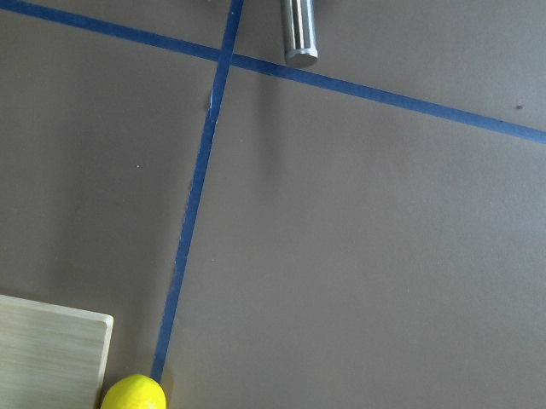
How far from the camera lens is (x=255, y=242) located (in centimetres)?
34.3

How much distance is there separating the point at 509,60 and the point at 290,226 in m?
0.240

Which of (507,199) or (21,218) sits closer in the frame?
(21,218)

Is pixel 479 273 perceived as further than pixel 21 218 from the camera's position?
Yes

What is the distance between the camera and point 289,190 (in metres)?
0.341

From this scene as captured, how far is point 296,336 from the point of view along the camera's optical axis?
35.2cm

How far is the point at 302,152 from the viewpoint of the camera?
0.339 metres

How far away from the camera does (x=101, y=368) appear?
337 mm

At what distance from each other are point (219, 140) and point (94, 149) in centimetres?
10.4

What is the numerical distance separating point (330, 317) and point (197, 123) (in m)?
0.205

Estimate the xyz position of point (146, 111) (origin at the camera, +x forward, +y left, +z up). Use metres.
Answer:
(0.327, 0.106, 0.077)

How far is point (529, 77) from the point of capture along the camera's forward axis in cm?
34.6

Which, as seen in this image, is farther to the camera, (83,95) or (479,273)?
(479,273)

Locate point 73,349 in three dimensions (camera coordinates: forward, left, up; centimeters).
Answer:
(33.2, 16.9, -12.4)

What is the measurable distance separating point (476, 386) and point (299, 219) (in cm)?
23.0

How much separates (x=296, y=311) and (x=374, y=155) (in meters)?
0.153

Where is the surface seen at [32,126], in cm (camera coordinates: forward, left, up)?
(32.3, 19.8, 6.3)

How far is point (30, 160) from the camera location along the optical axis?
1.066 feet

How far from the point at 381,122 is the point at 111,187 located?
23.7 centimetres

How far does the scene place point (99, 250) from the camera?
1.098 feet

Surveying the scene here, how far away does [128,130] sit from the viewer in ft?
1.076
